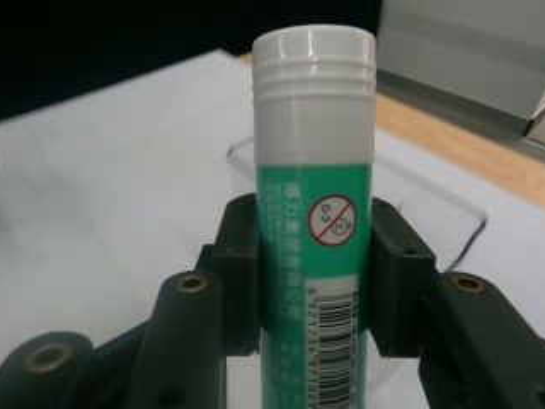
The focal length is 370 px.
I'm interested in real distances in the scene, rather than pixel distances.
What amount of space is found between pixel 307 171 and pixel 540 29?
1.813 metres

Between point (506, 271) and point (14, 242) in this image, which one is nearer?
point (506, 271)

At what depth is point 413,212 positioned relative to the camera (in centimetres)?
31.6

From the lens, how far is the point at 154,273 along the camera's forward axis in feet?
0.917

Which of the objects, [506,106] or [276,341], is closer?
[276,341]

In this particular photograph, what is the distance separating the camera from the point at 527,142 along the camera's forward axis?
1.506 meters

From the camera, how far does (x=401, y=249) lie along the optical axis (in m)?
0.075

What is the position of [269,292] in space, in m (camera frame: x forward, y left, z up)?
(0.086, 0.001, -0.020)

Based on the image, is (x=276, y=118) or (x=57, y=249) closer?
(x=276, y=118)

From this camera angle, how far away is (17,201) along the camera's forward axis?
13.60 inches

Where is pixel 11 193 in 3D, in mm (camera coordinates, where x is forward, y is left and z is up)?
(355, 252, 11)

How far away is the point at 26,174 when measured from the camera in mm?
375

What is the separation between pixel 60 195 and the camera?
0.350 m

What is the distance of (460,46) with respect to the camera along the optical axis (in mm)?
1618

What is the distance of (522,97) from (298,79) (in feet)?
6.149

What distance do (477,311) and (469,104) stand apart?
1938mm

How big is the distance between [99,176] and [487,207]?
1.193 feet

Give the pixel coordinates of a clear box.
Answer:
(431, 205)
